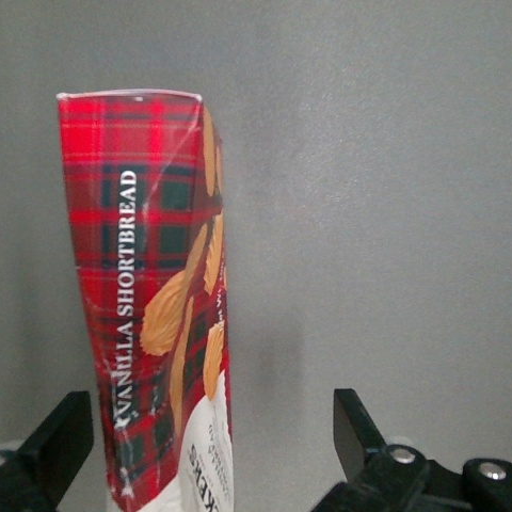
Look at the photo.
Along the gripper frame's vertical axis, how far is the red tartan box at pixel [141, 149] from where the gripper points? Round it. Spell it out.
nine centimetres up
